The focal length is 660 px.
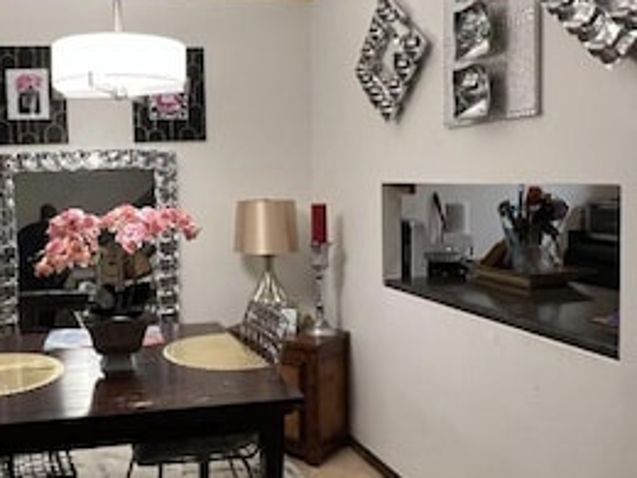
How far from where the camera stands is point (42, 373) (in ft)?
6.48

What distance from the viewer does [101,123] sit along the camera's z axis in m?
3.42

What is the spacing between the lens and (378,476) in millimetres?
3255

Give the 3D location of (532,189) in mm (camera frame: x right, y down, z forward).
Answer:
(810, -208, 2905)

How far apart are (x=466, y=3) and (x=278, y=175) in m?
1.64

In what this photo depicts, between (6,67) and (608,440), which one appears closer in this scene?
(608,440)

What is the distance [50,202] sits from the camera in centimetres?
332

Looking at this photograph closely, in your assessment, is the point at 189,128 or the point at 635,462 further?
the point at 189,128

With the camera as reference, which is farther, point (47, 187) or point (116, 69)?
point (47, 187)

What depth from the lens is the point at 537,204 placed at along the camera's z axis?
9.46ft

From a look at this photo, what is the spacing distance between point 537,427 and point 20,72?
9.25ft

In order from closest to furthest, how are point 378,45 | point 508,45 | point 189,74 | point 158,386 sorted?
point 158,386 < point 508,45 < point 378,45 < point 189,74

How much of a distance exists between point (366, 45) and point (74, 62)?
4.98 ft

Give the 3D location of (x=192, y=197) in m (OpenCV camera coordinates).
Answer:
(-0.74, -0.24, 3.64)

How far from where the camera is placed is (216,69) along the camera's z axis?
3645 mm

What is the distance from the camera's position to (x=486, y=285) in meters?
3.00

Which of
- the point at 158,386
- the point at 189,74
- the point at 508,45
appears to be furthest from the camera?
the point at 189,74

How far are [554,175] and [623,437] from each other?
0.75 m

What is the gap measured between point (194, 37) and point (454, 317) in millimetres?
2054

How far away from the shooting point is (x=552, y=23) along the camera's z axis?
216cm

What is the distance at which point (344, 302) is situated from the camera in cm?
357

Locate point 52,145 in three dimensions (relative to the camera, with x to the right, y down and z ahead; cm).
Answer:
(-145, -51, 332)

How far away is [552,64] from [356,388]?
1889 mm
